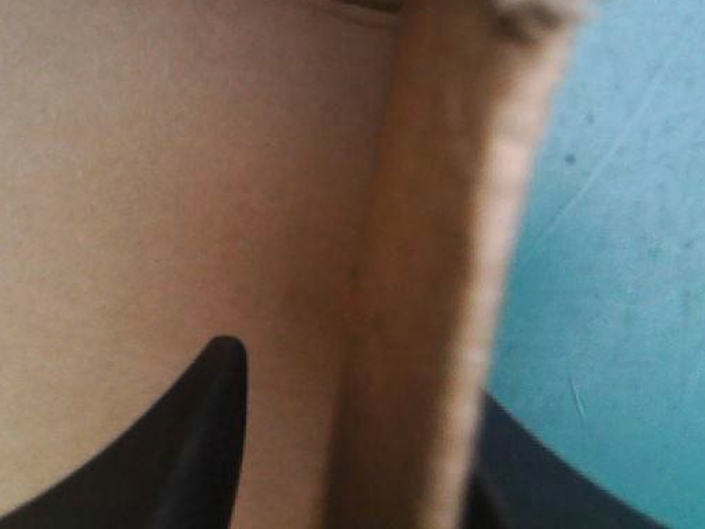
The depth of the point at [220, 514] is 103 millimeters.
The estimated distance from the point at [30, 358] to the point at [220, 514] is 87 millimeters.
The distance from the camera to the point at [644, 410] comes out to 162 millimeters.
